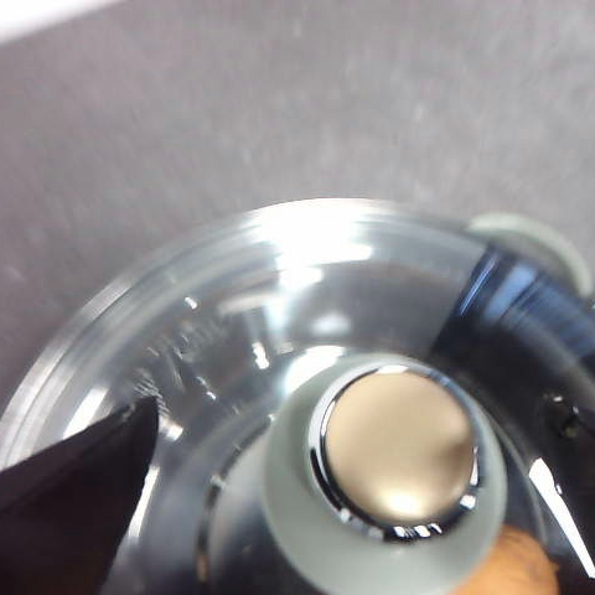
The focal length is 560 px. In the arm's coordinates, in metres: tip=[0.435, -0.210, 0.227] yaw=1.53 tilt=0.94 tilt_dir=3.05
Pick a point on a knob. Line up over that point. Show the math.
Knob: at (397, 453)
Spot straight below the gripper: (346, 433)
Error right in the picture ≈ 0.013 m
Error up in the picture ≈ -0.005 m
Picture right, in the arm's axes = (cos(yaw), sin(yaw)) = (cos(1.53), sin(1.53)) = (0.041, 0.999)
Picture up, in the arm's axes = (-sin(yaw), cos(yaw)) = (-0.999, 0.041)
Move = error right × picture right + error up × picture up = 0.013 × (0.041, 0.999) + (-0.005) × (-0.999, 0.041) = (0.006, 0.013) m
New position = tip + move = (0.435, -0.210) + (0.006, 0.013) = (0.441, -0.197) m
Distance to move = √(0.006² + 0.013²) = 0.014 m
Lined up before moving (within 0.02 m)? 0.014 < 0.02, so yes
